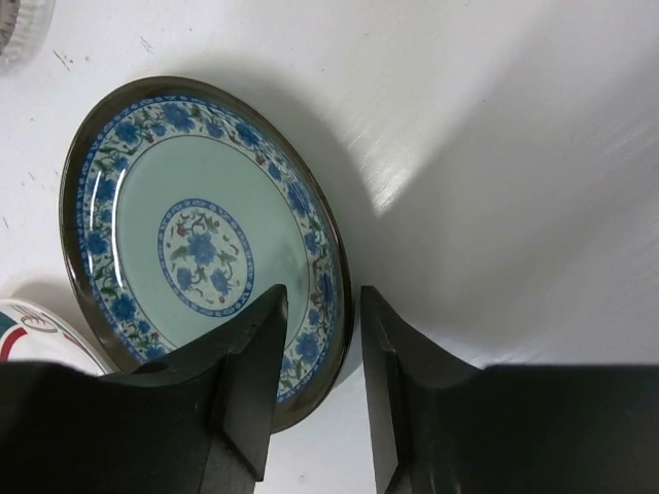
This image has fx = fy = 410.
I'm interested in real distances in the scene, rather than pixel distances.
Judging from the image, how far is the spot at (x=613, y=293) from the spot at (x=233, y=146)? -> 135 mm.
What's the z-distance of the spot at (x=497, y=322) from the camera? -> 132 mm.
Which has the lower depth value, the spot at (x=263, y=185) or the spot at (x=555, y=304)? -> The spot at (x=555, y=304).
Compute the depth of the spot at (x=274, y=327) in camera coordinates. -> 123 mm.
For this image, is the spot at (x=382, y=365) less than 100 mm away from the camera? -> Yes.
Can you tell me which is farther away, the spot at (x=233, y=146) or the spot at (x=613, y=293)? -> The spot at (x=233, y=146).
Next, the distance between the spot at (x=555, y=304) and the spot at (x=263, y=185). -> 107 mm.
